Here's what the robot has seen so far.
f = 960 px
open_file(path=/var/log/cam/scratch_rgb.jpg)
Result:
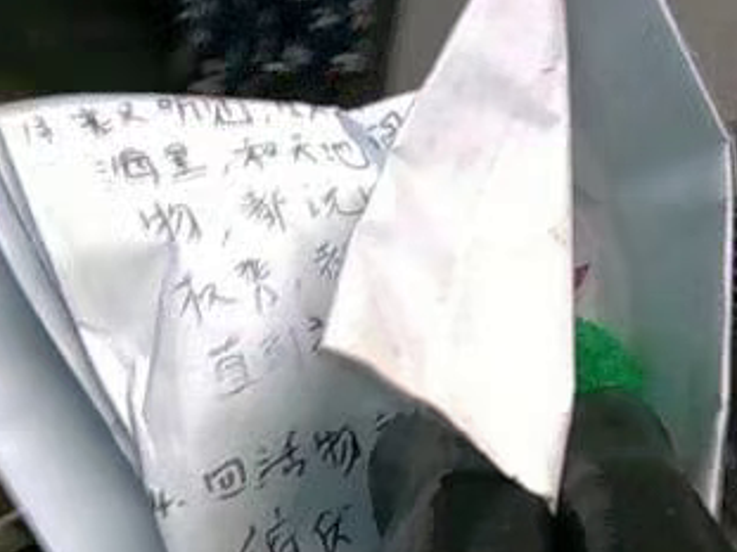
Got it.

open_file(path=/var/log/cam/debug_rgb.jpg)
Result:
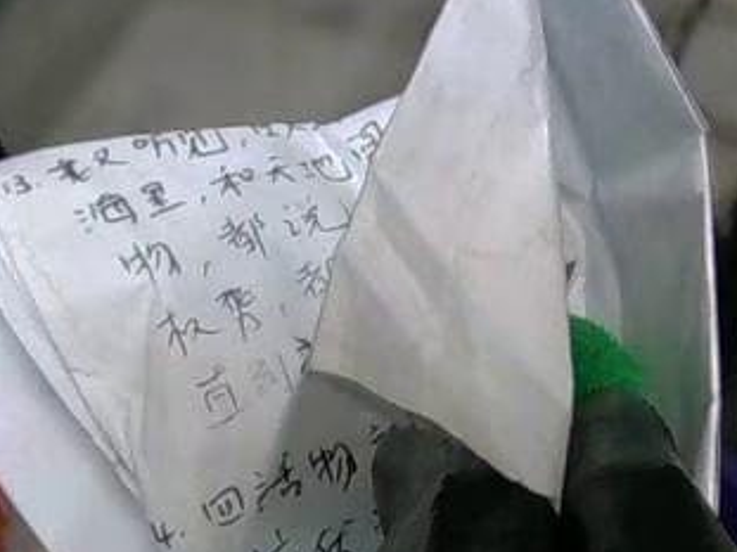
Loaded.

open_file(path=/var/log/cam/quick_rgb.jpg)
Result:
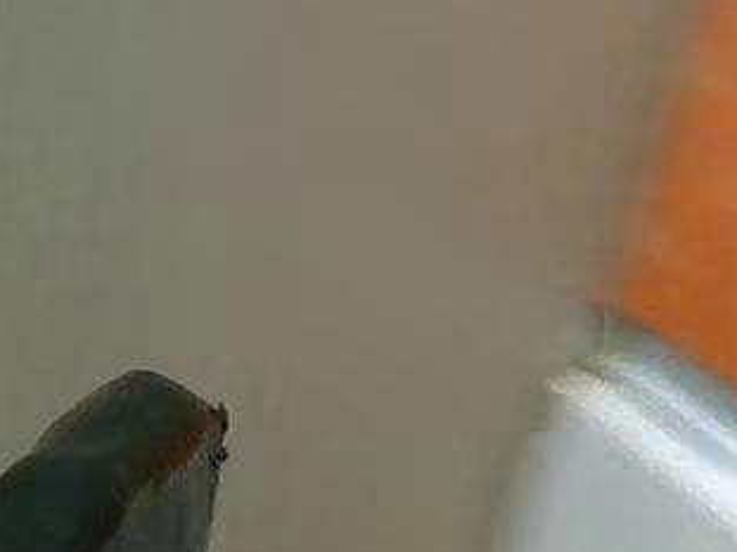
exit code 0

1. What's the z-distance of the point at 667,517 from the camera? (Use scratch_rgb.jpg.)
Around 64 millimeters.
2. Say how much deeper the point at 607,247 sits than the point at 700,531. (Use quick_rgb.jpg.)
Around 50 millimeters.
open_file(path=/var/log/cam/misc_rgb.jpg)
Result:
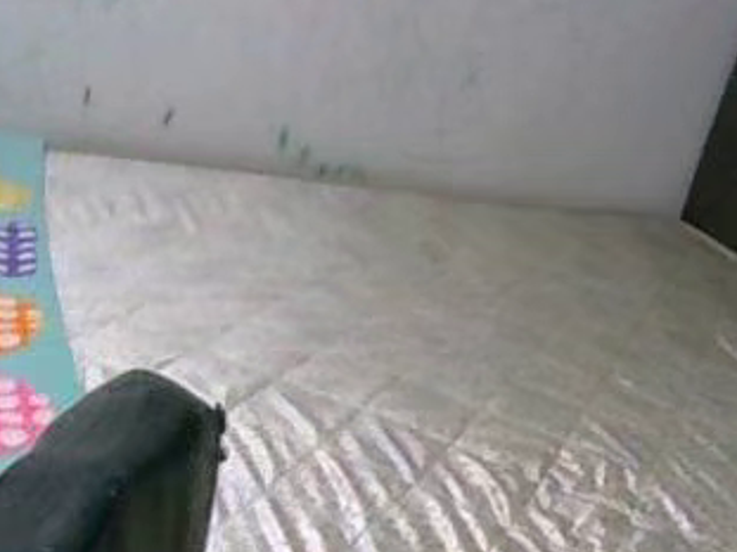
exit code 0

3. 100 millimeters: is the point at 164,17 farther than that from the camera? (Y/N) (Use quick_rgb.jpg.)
Y.
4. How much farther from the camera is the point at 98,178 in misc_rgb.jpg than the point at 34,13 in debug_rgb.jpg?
281 millimeters.
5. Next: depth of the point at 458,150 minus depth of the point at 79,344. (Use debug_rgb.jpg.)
Around -20 millimeters.
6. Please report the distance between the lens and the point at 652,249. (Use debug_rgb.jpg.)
Around 125 millimeters.
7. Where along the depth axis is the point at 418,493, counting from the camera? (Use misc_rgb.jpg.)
Around 811 millimeters.
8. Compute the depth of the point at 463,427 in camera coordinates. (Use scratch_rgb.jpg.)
Around 76 millimeters.
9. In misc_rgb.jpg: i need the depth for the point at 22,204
Around 1181 millimeters.
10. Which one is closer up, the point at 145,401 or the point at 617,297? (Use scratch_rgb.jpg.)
The point at 145,401.
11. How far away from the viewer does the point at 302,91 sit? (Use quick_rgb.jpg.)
Around 279 millimeters.
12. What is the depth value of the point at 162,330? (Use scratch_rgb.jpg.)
Around 102 millimeters.
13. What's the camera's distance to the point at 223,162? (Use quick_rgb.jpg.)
Around 276 millimeters.
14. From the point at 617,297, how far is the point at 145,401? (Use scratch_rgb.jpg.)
Around 63 millimeters.
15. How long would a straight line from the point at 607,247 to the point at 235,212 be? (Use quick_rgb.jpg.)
Around 150 millimeters.
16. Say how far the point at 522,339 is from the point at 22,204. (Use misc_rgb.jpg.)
Around 611 millimeters.
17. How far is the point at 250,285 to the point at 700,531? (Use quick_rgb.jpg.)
Around 170 millimeters.
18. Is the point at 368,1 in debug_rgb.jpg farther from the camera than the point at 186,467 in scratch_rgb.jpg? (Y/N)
Y.
